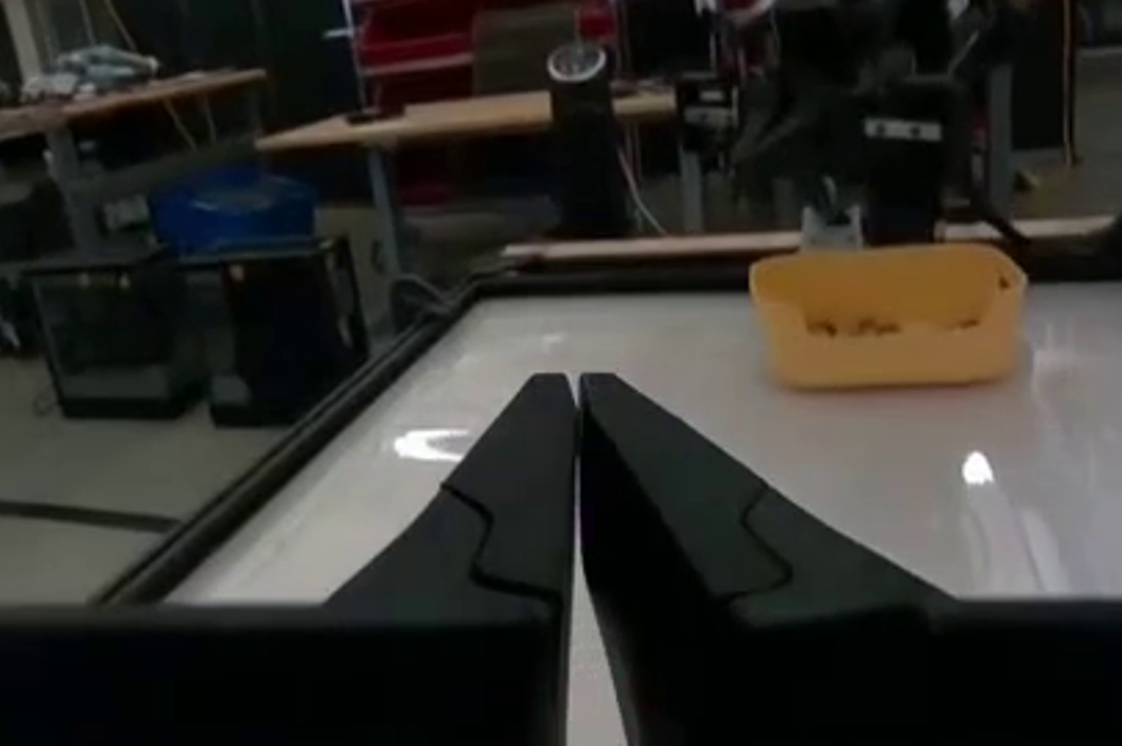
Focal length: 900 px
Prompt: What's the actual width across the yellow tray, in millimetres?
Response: approx. 148 mm

